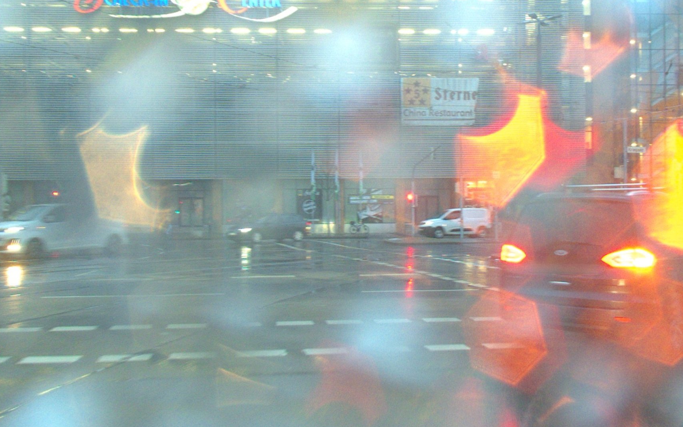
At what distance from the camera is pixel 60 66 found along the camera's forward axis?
184 feet

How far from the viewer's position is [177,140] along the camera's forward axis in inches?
2205

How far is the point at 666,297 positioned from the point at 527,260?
1.39 metres

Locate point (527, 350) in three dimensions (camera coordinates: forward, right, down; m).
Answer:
(6.56, 1.91, 1.34)

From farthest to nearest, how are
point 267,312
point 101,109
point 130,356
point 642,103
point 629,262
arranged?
point 101,109
point 642,103
point 267,312
point 130,356
point 629,262

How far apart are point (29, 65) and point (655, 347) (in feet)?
193

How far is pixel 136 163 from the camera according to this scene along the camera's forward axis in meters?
56.0

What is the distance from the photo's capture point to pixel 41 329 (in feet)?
26.7

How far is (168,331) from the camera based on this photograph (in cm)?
814

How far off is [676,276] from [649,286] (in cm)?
26

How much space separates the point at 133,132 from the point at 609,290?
178ft

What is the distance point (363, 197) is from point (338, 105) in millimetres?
8271

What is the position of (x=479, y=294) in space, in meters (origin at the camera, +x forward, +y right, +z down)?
(6.95, 1.49, 0.83)

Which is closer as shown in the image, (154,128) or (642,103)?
(642,103)

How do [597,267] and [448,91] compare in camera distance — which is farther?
[448,91]

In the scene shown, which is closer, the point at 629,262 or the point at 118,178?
the point at 629,262

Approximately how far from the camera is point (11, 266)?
72.9ft

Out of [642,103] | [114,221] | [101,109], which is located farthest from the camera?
[101,109]

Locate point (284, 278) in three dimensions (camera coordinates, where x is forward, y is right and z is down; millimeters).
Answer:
(14485, -1284, 1390)

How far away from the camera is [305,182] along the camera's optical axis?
5687cm

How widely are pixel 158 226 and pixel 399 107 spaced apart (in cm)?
2330

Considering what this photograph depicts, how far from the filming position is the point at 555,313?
21.6ft

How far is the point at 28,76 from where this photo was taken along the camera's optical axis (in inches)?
2215
